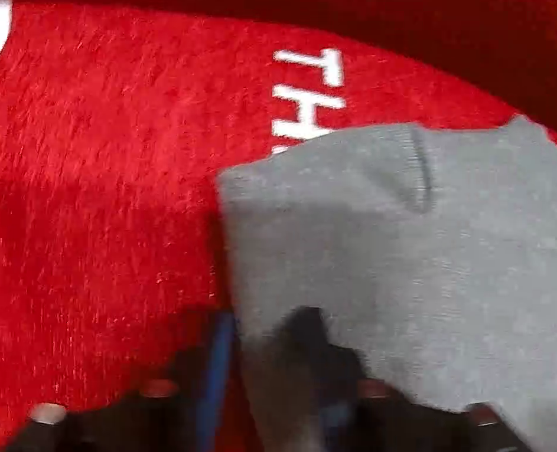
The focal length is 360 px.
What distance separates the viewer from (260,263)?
0.145m

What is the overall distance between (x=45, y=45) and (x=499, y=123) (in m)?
0.289

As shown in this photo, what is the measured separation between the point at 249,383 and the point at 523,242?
167 mm

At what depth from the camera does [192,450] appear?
7.1 centimetres

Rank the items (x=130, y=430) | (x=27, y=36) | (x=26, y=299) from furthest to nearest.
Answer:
(x=27, y=36) > (x=26, y=299) > (x=130, y=430)

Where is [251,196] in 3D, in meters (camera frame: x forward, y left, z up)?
(0.151, 0.011, 0.012)

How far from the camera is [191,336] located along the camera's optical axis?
144 millimetres

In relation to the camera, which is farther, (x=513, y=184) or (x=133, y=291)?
(x=513, y=184)

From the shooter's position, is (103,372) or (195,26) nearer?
(103,372)

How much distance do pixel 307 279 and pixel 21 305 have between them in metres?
0.127

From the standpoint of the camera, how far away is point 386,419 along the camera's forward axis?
7.2 centimetres

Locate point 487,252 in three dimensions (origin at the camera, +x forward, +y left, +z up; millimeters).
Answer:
(169, -110, -14)

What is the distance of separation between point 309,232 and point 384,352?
0.198 ft

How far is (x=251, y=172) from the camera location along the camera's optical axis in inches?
6.09

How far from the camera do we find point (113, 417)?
0.070 meters

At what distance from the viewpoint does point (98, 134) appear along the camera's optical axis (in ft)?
0.503

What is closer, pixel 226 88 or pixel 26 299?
pixel 26 299

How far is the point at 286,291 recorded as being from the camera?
143mm

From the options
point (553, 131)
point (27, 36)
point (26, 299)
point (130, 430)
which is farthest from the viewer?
point (553, 131)

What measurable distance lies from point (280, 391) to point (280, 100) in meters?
0.134

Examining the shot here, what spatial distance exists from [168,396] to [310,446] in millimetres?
79

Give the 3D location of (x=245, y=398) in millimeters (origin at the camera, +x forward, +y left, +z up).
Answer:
(134, 13, -69)

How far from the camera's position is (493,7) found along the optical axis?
5.33 inches
